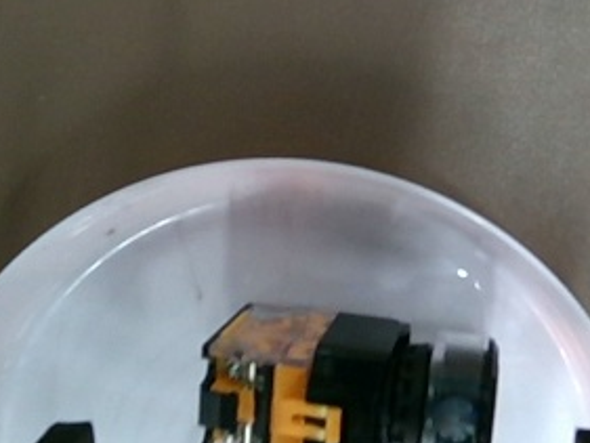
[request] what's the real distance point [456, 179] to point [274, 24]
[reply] approx. 0.061 m
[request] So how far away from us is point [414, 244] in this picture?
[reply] approx. 0.200 m
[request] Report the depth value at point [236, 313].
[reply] approx. 0.207 m
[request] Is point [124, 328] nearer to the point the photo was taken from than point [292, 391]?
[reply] no
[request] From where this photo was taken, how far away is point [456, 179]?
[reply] approx. 0.208 m
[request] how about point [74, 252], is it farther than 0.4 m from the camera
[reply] no
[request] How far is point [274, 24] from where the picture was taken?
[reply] approx. 0.204 m
